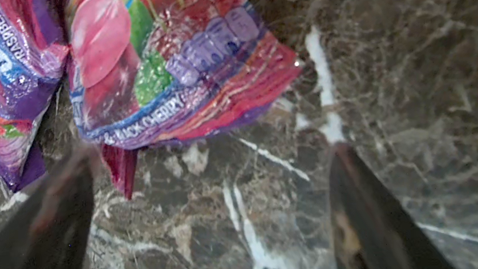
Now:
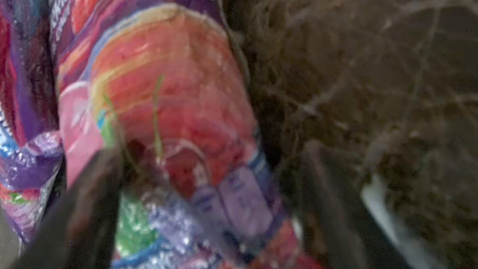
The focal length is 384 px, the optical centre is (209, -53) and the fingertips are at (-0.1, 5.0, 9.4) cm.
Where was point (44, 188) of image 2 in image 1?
[36, 121]
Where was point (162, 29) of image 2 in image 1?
out of view
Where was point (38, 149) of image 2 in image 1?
[41, 71]
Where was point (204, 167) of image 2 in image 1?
[215, 6]
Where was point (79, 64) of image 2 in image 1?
out of view
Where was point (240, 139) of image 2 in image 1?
out of view
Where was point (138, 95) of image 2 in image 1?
out of view
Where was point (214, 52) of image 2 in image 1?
out of view
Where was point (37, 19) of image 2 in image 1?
out of view
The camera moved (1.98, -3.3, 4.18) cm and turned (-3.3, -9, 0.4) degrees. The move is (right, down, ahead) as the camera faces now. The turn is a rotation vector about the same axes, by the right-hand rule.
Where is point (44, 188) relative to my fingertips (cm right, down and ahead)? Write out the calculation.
Same point in image 1: (36, 121)
Lens distortion: small
Corrected for the turn = (36, 121) rotated by (3.3, 9, -0.4) degrees = (108, 87)
Disparity in y = 87 − 188 = -101 px
Pixels from centre = 87 − (-53) = 140 px
Depth = (focal length × move down − pixels from centre × move ahead) / disparity = (384 × (-3.3) − 140 × 4.18) / (-101) = (-1267.2 − 585.2) / (-101) = -1852.4 / (-101) = 18.3 cm
Right of the camera ≈ -8.0 cm
Down from the camera ≈ 10.7 cm
Offset = (right, down, depth) − fingertips = (-8.0, 10.7, 18.3) − (-0.1, 5.0, 9.4) = (-7.9, 5.7, 8.9) cm
Would the fingertips close on that exact spot? no
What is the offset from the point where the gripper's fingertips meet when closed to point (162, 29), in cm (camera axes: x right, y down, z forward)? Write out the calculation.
Same point in image 1: out of view, so can't triangulate
Depth ≈ 9.7 cm
Right of the camera ≈ -1.2 cm
Down from the camera ≈ 1.9 cm
Offset = (right, down, depth) − fingertips = (-1.2, 1.9, 9.7) − (-0.1, 5.0, 9.4) = (-1.1, -3.1, 0.3) cm
Would the fingertips close on that exact spot? no
